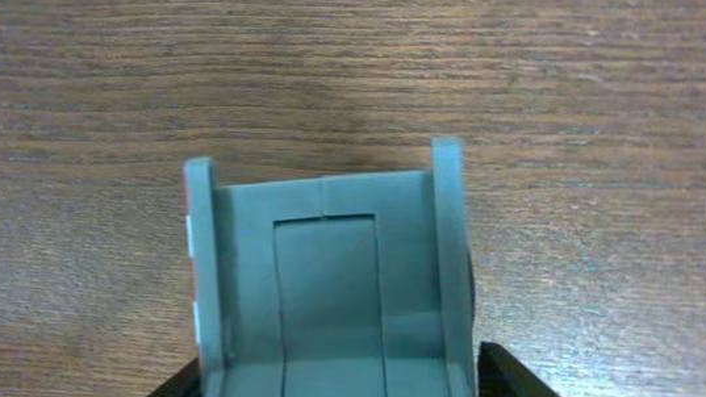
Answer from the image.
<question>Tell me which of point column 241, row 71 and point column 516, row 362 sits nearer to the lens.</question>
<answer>point column 516, row 362</answer>
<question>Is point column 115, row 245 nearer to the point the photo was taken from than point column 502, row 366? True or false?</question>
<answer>false</answer>
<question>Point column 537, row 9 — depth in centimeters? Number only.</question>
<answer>13.6</answer>
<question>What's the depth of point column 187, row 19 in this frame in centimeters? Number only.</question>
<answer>14.1</answer>
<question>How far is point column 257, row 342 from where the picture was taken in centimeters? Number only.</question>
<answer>7.5</answer>
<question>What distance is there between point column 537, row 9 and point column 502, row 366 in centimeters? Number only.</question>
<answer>11.0</answer>
